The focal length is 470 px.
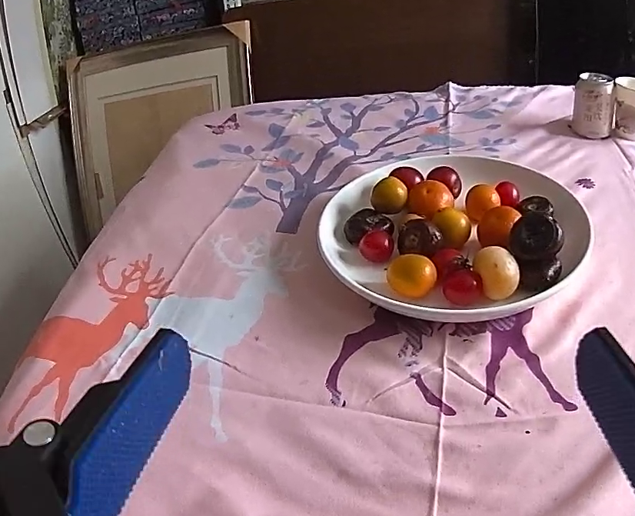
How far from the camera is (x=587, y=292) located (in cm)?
36.4

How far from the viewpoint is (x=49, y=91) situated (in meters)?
1.362

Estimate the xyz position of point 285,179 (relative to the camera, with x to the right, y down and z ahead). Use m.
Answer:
(-0.042, -0.100, 0.603)

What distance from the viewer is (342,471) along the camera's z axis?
27.8cm

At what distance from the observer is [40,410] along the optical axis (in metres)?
0.319

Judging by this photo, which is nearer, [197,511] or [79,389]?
[197,511]

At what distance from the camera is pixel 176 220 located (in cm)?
53.9

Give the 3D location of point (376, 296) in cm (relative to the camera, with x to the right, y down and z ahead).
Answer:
(4.4, 2.9, 35.7)

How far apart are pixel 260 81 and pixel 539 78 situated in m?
0.843

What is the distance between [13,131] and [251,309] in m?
1.285

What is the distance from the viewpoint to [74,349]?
0.377 m

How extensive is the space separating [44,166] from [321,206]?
1284 millimetres

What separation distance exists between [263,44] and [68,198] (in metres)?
0.882

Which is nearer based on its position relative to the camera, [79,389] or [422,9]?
[79,389]

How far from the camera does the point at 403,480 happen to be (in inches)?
10.46

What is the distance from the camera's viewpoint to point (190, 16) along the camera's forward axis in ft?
4.501

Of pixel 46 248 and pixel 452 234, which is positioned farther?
pixel 46 248

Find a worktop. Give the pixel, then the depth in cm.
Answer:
[313,466], 28.3 cm
